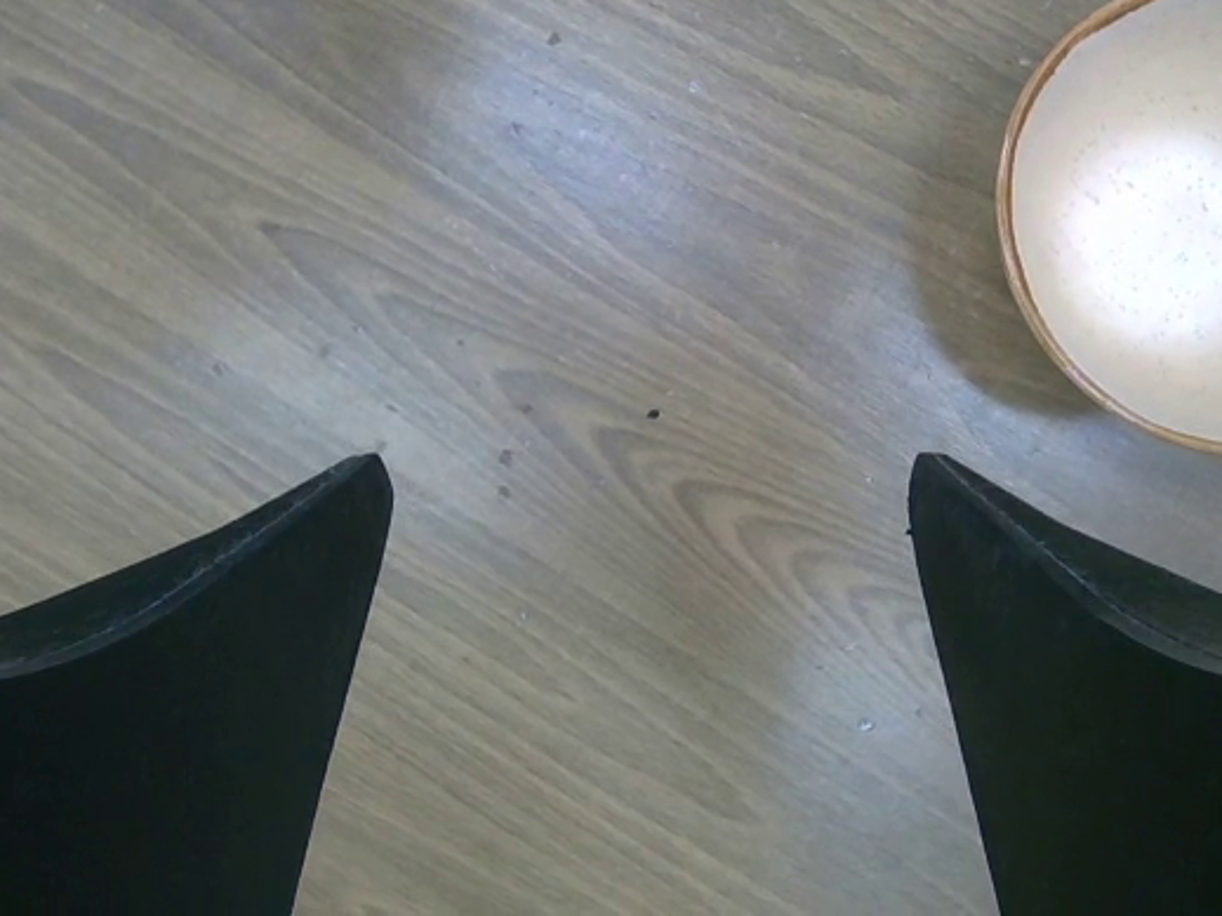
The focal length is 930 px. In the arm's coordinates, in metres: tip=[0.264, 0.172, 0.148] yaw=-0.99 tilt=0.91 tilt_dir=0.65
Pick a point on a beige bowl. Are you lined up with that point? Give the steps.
Beige bowl: pixel (1211, 196)
Going straight down, the gripper lands at: (701, 435)
Offset right in the image ≈ 0.147 m
Offset up in the image ≈ 0.067 m
Image right, in the arm's axes = (cos(yaw), sin(yaw)) = (cos(-0.99), sin(-0.99)) = (0.549, -0.836)
Image up, in the arm's axes = (-sin(yaw), cos(yaw)) = (0.836, 0.549)
Move = offset right × image right + offset up × image up = 0.147 × (0.549, -0.836) + 0.067 × (0.836, 0.549) = (0.137, -0.086) m
New position = tip + move = (0.264, 0.172) + (0.137, -0.086) = (0.401, 0.086) m
Length of the move = √(0.137² + (-0.086)²) = 0.162 m
Lined up (within 0.02 m)? 0.162 ≥ 0.02, so no
